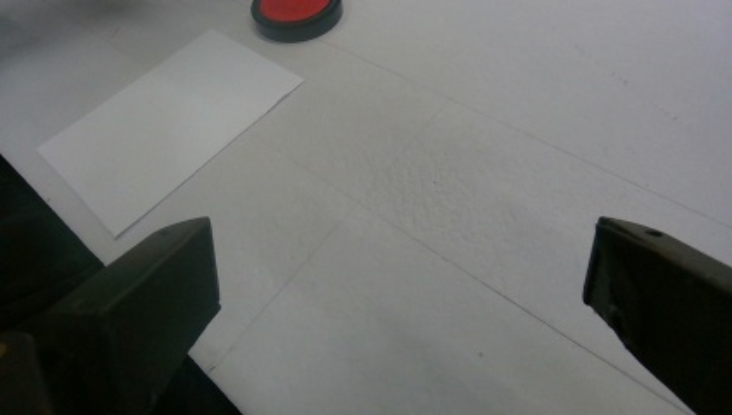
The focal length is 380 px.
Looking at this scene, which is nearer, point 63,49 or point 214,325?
point 214,325

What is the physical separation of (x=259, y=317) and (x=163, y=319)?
0.356 ft

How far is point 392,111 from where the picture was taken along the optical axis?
0.233 metres

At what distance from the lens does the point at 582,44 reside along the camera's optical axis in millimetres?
248

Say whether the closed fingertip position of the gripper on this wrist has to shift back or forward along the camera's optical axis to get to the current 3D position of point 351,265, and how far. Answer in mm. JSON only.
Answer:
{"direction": "forward", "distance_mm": 73}

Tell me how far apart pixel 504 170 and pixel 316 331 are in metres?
0.129

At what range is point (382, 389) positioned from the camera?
0.157 meters

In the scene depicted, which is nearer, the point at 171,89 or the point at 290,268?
the point at 290,268

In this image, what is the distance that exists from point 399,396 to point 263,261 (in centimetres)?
9.1

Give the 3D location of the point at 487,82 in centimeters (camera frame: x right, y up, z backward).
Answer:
(7.8, 7.9, -23.8)

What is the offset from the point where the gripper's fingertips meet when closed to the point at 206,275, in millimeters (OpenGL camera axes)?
(-47, -10, 23)

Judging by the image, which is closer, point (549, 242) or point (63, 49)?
point (549, 242)

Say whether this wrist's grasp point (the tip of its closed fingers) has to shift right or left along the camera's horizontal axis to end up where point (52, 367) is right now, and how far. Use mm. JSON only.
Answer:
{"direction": "left", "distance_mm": 53}

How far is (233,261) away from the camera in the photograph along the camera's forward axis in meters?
0.192

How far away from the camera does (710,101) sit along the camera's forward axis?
0.215 m

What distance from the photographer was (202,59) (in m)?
0.274

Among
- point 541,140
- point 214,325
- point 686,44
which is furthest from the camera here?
point 686,44

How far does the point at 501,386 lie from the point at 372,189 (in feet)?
0.366

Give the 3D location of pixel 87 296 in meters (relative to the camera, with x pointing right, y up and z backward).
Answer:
(-0.047, -0.015, -0.062)

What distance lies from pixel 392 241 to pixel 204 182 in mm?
116

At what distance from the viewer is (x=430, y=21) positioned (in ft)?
0.896

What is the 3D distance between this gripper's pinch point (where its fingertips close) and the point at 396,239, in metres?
0.079

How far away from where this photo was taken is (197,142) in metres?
0.234

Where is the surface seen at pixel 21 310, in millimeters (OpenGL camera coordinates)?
(-178, -54, -193)

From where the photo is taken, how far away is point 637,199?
0.620 feet

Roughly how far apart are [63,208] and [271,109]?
0.135 m

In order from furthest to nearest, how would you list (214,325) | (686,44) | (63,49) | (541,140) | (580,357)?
(63,49)
(686,44)
(541,140)
(214,325)
(580,357)
